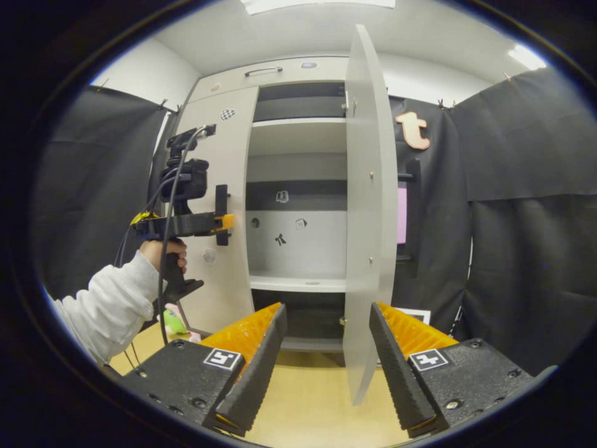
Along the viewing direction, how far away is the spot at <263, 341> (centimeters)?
The depth is 9.3 centimeters.
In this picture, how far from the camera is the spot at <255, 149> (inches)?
23.8 inches.
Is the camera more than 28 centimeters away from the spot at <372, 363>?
nope
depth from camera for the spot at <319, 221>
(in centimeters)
Roughly 68.6 centimeters.
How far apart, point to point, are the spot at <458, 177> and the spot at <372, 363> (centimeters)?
Best guess: 113.7 centimeters.
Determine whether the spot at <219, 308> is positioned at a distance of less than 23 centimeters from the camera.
nope
